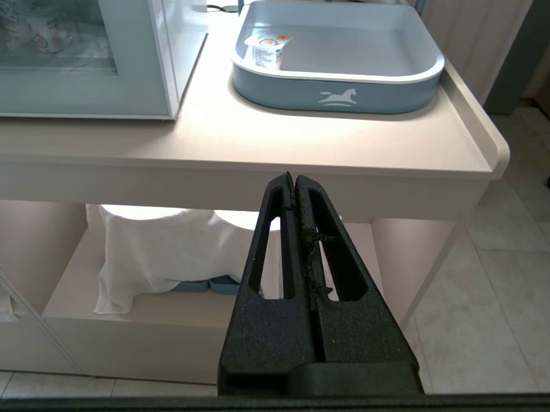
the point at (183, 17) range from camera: 54.9 cm
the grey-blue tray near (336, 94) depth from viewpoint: 55.2 cm
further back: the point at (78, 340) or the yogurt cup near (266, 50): the point at (78, 340)
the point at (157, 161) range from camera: 48.4 cm
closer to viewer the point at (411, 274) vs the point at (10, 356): the point at (411, 274)
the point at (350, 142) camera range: 52.0 cm
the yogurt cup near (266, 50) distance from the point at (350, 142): 21.1 cm
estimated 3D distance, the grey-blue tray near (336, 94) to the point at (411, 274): 39.6 cm
